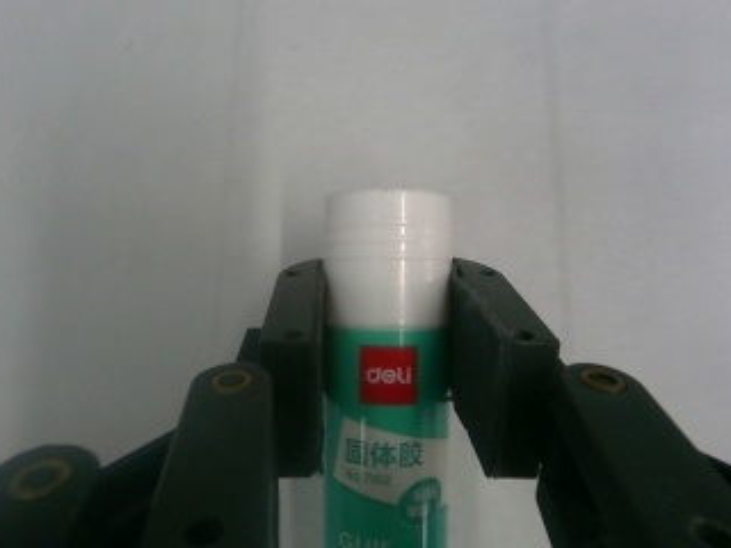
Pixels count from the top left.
What's the range from the camera to the surface at <476, 391>? In m, please.
~0.083 meters
Is the surface at <565, 455> nearer to the point the photo was taken from than the surface at <403, 350>? (yes/no)
yes
Estimate the depth separation of the surface at <576, 151> relative to the surface at <396, 434>. In m, please.
~0.054 meters
Determine whether the surface at <359, 320> is positioned at a distance of less than 0.2 meters from the camera. (yes/no)
yes
depth of the surface at <544, 97>
In m, please.
~0.144 meters
